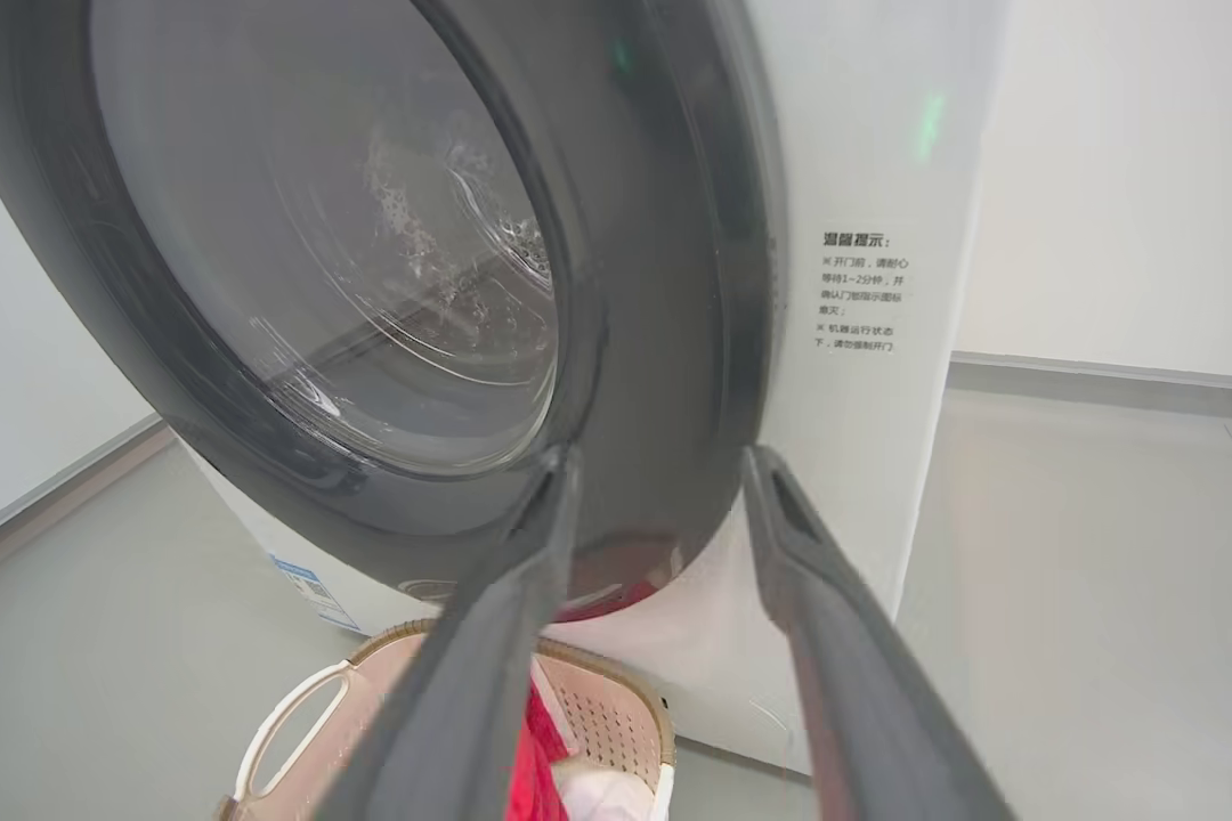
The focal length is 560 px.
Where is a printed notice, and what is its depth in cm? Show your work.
Position in the image: (865, 266)
Edges: (862, 353), (868, 230)
Span in pixels = sqrt((868 - 862)**2 + (353 - 230)**2) = 123 px
Physical span ~ 4.3 cm
Depth = focal length * physical span / span in pixels = 560 * 4.3 / 123 = 19.6 cm
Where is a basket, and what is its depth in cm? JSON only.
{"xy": [617, 716], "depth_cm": 41.2}
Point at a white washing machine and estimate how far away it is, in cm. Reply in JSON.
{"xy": [313, 263], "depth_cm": 35.5}
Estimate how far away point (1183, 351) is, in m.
0.67
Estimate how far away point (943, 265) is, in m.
0.18
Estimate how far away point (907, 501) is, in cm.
24.3
